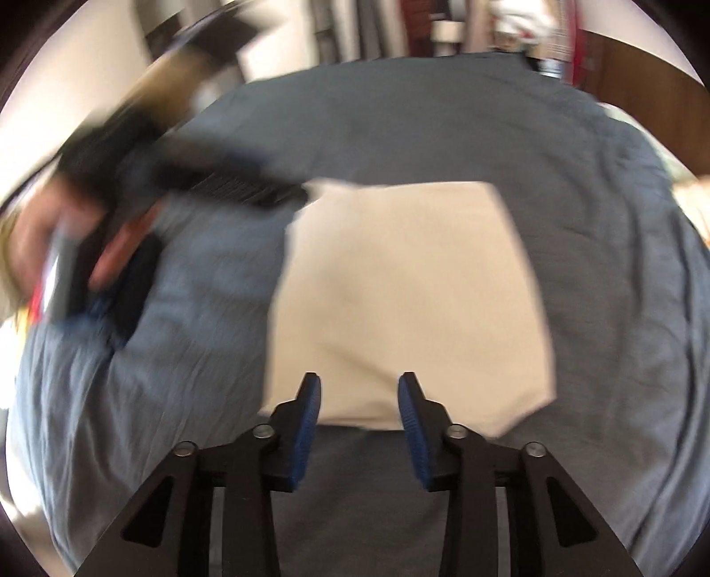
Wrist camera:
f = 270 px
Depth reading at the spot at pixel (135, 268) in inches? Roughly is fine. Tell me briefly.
About 11 inches from the camera.

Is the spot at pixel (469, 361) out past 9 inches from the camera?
no

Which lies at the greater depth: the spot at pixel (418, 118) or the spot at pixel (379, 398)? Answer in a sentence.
The spot at pixel (418, 118) is more distant.

